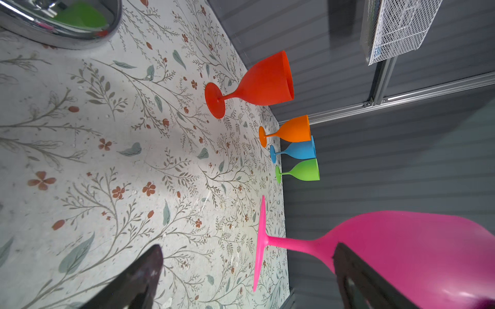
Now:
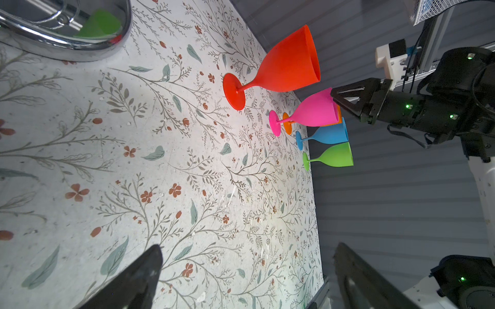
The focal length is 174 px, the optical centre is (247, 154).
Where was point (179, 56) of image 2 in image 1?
[165, 59]
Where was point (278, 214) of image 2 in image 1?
[250, 222]
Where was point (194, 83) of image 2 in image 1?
[177, 87]
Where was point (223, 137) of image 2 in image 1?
[201, 141]
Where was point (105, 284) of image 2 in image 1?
[62, 283]
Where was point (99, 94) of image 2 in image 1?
[79, 83]
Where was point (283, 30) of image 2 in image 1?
[263, 52]
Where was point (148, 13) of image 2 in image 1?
[137, 14]
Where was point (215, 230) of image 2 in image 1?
[186, 233]
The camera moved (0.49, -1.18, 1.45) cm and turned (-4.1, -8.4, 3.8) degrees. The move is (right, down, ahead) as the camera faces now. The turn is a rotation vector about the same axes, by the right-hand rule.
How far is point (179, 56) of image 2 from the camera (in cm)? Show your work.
In image 1: (165, 59)
Lens distortion: small, but non-square pixels can throw off triangulation
Depth by eye ≈ 26.6 cm
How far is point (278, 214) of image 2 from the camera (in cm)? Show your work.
In image 1: (250, 222)
Lens distortion: small
With the camera's turn undone = (250, 222) rotated by (4.1, 8.4, -3.8) degrees = (279, 208)
Disparity in y = 208 - 214 = -6 px, too small to triangulate
Depth by eye ≈ 45.0 cm
